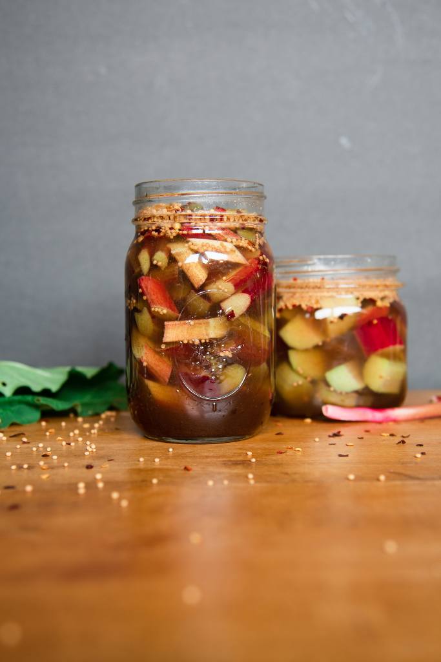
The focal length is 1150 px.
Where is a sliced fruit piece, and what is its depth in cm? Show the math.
Position in the image: (195, 330)
Edge pixels: (164, 333), (227, 326)
Apparent span = √((227 − 164)² + (333 − 326)²) = 63 px
Actual span ≈ 4.1 cm
Distance = focal length × actual span ÷ apparent span = 1150 × 4.1 ÷ 63 = 74.8 cm
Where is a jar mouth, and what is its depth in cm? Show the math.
Position in the image: (195, 189)
Edge pixels: (135, 190), (263, 187)
Apparent span = √((263 − 135)² + (190 − 187)²) = 128 px
Actual span ≈ 8.6 cm
Distance = focal length × actual span ÷ apparent span = 1150 × 8.6 ÷ 128 = 77.3 cm
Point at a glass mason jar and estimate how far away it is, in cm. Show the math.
Position in the image: (199, 310)
Edge pixels: (199, 180), (201, 441)
Apparent span = √((201 − 199)² + (441 − 180)²) = 261 px
Actual span ≈ 17.2 cm
Distance = focal length × actual span ÷ apparent span = 1150 × 17.2 ÷ 261 = 75.8 cm
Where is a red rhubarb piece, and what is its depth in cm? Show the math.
Position in the image: (378, 335)
Edge pixels: (358, 340), (397, 330)
Apparent span = √((397 − 358)² + (340 − 330)²) = 40 px
Actual span ≈ 2.9 cm
Distance = focal length × actual span ÷ apparent span = 1150 × 2.9 ÷ 40 = 83.4 cm
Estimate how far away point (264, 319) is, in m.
0.777
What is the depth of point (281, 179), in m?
1.018
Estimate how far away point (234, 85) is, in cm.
100.7
